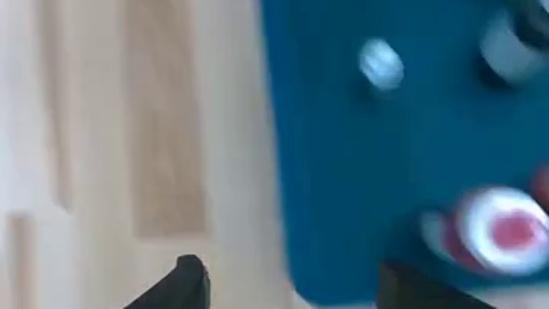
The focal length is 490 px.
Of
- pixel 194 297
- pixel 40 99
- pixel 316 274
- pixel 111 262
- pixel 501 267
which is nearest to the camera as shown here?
pixel 194 297

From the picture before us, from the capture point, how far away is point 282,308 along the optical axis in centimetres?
27.8

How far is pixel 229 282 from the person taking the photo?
0.933ft

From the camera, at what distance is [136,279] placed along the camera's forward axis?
0.957ft

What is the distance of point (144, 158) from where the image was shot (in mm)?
304

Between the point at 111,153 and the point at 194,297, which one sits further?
the point at 111,153

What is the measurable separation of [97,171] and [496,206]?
0.232 meters

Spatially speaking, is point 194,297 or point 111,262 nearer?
point 194,297

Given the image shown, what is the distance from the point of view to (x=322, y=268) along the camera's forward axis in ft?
0.908

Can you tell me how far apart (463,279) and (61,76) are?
27.6 cm

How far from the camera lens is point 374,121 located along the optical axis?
0.289 metres

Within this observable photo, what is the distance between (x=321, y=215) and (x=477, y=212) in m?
0.113

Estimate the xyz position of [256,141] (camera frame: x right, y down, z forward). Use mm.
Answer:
(-12, -7, 297)

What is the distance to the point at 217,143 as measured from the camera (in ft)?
0.984

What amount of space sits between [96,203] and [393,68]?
195 millimetres

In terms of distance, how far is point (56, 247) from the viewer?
30.2cm

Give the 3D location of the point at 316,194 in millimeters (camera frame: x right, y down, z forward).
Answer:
(24, 24, 286)

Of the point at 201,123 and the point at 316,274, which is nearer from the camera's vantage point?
the point at 316,274

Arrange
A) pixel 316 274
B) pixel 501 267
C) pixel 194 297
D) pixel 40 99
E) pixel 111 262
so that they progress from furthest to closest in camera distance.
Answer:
pixel 40 99
pixel 111 262
pixel 316 274
pixel 501 267
pixel 194 297

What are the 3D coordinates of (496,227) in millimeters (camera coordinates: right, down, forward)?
(78, 26, 176)

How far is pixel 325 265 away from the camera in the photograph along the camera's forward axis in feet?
0.910

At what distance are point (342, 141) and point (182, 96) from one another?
0.103m

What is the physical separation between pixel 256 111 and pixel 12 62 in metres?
0.173
